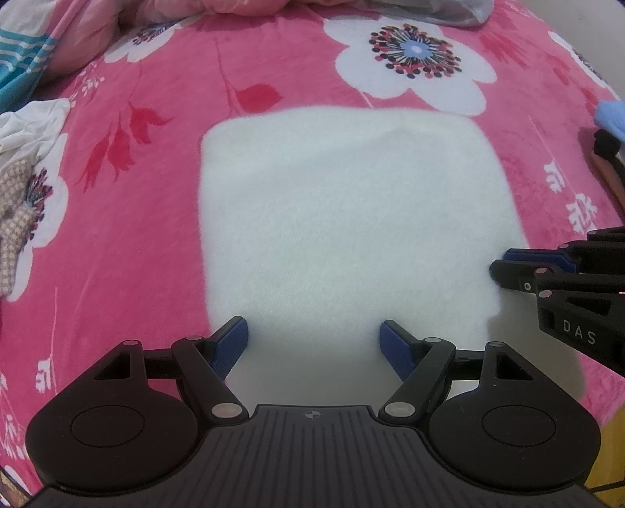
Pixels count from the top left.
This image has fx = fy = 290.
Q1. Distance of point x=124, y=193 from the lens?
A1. 25.3 centimeters.

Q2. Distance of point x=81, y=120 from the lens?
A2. 29.7 centimeters.

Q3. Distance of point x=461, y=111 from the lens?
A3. 27.3 centimeters.

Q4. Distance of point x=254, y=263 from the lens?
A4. 17.2 centimeters.

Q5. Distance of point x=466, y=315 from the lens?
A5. 16.0 centimeters.

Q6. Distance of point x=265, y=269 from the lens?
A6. 17.1 centimeters.

